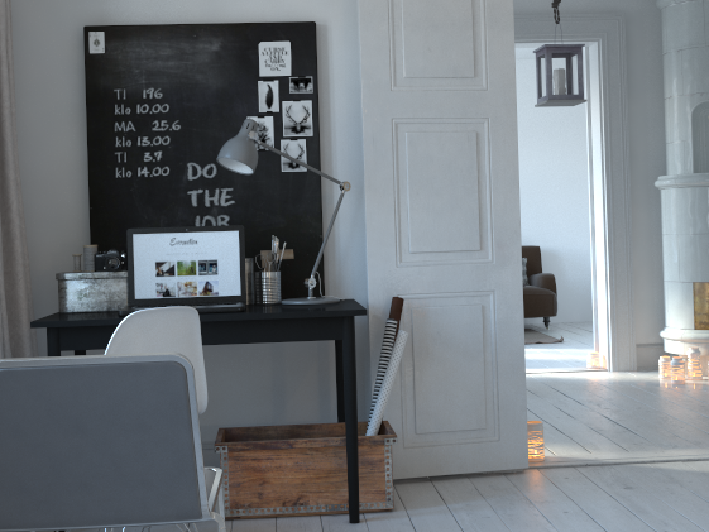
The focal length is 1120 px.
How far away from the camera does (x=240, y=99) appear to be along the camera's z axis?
4597 millimetres

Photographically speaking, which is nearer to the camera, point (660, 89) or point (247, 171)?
point (247, 171)

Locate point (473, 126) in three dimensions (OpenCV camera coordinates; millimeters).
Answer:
(493, -577, 4633)

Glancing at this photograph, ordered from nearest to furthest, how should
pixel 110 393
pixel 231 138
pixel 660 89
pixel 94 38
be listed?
pixel 110 393 < pixel 231 138 < pixel 94 38 < pixel 660 89

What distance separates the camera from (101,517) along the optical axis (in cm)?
235

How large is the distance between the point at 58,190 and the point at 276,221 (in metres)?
0.91

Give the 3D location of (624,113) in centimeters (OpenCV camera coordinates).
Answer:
(189, -107, 781)

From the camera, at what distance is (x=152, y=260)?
427cm

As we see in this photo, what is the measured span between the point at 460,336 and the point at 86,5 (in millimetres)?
2064

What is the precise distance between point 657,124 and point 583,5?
99 cm

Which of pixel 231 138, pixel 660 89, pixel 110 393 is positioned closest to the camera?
pixel 110 393

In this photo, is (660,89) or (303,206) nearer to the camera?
(303,206)

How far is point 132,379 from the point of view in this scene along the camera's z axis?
2.28 metres

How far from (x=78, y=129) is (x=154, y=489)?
259 centimetres

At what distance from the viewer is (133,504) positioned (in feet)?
7.71

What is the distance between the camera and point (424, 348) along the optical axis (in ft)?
15.1

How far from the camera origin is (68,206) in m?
4.62

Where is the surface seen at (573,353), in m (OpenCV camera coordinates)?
(1.77, 0.70, 9.08)

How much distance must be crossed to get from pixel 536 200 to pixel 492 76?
7.35 meters

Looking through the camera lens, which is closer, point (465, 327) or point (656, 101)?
point (465, 327)

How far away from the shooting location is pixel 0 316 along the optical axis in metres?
4.08

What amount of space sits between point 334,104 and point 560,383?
3339 mm

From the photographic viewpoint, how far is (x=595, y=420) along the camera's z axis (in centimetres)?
594
